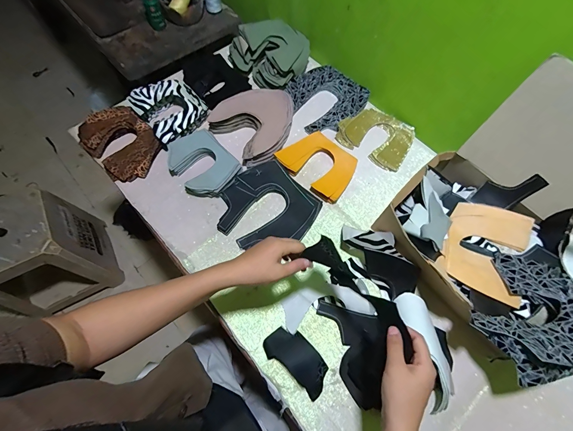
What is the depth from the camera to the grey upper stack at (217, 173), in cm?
64.9
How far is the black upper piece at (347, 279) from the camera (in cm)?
40.7
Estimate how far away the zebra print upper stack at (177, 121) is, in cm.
70.1
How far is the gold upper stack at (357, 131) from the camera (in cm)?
70.3
